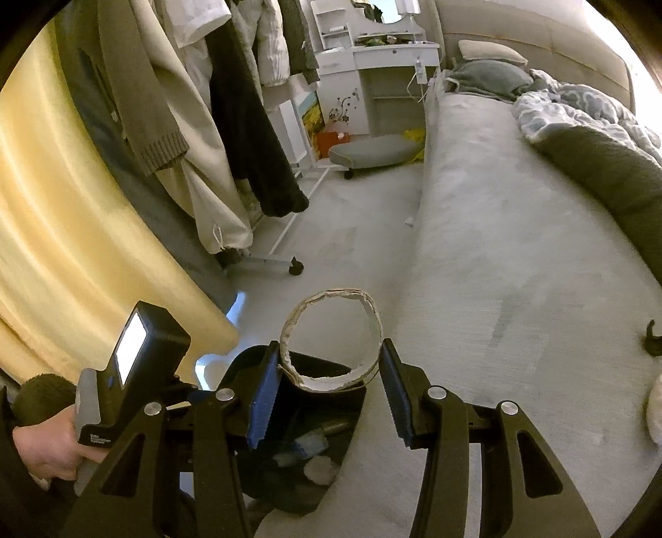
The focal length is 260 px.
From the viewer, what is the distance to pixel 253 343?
0.72 meters

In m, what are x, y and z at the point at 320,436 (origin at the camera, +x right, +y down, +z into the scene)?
(-0.023, 0.346, 0.483)

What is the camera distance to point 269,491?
0.37 m

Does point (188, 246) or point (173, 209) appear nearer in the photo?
point (173, 209)

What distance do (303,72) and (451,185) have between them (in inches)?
32.30

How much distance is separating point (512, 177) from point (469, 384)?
30.0 centimetres

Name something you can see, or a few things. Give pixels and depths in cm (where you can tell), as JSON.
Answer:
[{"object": "cardboard tape ring", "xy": [331, 339]}, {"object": "yellow curtain", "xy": [49, 231]}, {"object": "clothes rack", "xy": [232, 123], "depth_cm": 43.0}, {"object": "white crumpled tissue", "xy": [320, 472], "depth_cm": 41.6}, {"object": "bluish wrapper", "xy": [306, 448], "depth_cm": 46.7}]

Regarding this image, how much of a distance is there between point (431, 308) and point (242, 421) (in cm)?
17.0

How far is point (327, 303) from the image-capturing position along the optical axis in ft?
2.46

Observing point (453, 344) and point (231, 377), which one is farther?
point (231, 377)

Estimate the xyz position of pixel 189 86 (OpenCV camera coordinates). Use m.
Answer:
(-0.248, -0.337, 0.297)

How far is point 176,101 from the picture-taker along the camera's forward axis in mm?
302

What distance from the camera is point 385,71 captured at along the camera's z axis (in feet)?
3.77

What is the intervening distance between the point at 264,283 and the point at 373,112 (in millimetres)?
1316

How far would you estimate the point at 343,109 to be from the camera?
1.32m

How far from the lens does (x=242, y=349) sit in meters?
0.71

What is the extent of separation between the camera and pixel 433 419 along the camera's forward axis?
0.07 meters

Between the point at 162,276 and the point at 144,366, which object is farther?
the point at 162,276
